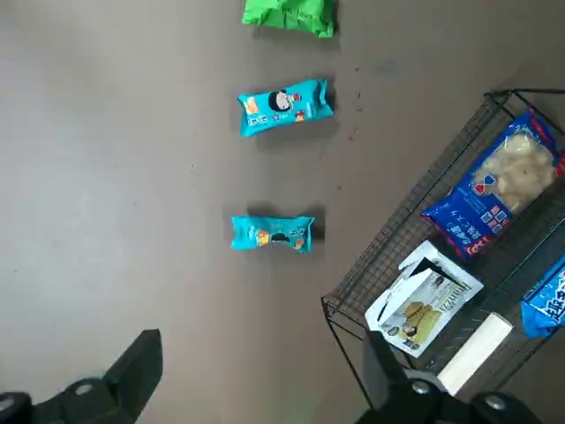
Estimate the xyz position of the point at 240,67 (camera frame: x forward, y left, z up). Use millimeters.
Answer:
(481, 61, 206)

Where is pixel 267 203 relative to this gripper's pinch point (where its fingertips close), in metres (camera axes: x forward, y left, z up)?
(0.371, 0.017, 0.070)

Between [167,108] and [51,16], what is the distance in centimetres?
19.2

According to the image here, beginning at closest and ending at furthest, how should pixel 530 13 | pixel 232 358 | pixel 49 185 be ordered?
pixel 530 13, pixel 49 185, pixel 232 358

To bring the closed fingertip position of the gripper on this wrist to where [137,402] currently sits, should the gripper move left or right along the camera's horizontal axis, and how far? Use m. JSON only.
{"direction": "left", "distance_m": 0.042}

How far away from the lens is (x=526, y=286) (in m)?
0.37

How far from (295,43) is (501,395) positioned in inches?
18.86

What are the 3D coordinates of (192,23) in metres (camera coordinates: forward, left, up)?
(0.467, 0.126, 0.262)

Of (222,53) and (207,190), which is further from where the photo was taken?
(207,190)

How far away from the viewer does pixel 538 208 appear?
512mm

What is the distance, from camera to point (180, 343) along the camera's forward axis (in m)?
0.58

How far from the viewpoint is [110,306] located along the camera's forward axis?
56.8 cm

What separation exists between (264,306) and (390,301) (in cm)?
20.2

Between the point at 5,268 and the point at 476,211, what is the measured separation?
72.9cm

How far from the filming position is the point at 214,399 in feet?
2.00

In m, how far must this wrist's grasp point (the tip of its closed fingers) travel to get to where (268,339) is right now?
0.46

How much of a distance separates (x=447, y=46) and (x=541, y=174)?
0.722 ft

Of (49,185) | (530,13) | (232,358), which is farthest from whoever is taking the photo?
(232,358)

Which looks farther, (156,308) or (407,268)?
(156,308)

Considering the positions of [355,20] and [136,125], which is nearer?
[355,20]

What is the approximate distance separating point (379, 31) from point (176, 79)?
0.29 metres

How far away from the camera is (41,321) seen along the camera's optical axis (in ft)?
1.89

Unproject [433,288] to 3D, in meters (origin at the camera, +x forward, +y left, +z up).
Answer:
(0.489, -0.215, -0.108)

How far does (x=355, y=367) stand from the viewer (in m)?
0.59

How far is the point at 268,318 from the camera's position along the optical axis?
1.875ft

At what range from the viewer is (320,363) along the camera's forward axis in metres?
0.59

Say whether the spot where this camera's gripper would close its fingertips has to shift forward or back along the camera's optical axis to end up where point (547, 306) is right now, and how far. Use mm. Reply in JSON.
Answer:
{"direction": "forward", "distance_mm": 188}
